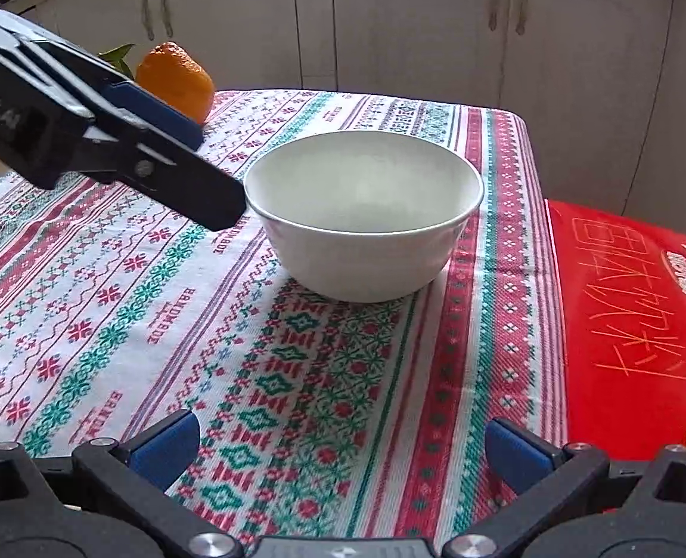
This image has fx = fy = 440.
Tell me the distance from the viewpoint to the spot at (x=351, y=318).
About 20.8 cm.
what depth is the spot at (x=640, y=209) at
Looks like 89.8 cm.
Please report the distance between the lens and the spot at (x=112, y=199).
Looks like 31.7 cm.
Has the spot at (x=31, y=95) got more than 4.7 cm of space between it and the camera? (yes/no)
Yes.
